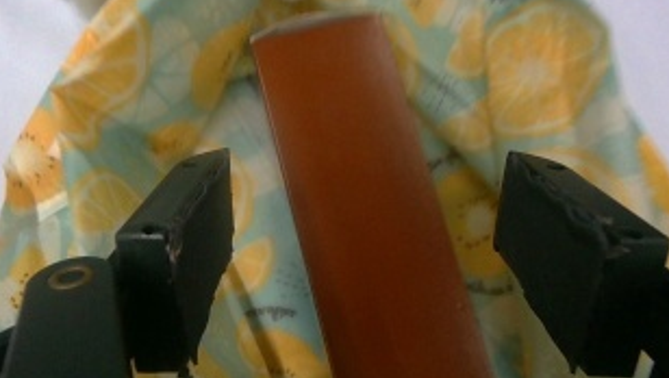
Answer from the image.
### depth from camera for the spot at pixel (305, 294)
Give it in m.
0.203 metres

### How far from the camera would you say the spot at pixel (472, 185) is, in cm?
21.8 centimetres

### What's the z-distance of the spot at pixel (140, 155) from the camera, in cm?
16.3 centimetres

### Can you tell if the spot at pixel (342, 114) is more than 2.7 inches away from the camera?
yes

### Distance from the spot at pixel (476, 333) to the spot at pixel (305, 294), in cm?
7.6 centimetres

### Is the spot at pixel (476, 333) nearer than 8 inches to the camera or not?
yes

